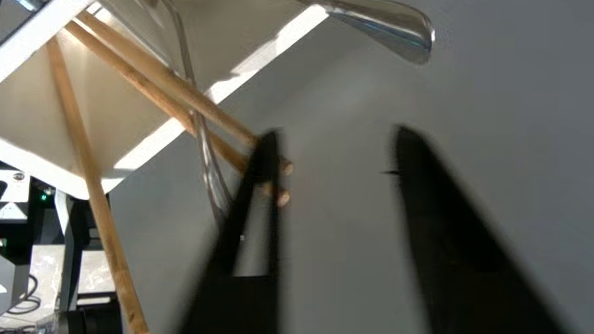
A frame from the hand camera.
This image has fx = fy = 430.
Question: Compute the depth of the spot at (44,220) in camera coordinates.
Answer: Approximately 0.640 m.

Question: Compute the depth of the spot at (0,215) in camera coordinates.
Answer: Approximately 0.561 m.

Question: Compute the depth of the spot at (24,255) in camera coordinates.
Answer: Approximately 0.612 m.

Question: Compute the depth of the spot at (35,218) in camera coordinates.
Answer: Approximately 0.611 m.

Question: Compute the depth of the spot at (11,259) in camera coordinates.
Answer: Approximately 0.595 m.

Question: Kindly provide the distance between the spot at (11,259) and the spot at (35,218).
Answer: Approximately 0.061 m.

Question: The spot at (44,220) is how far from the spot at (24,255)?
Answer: Approximately 0.056 m.

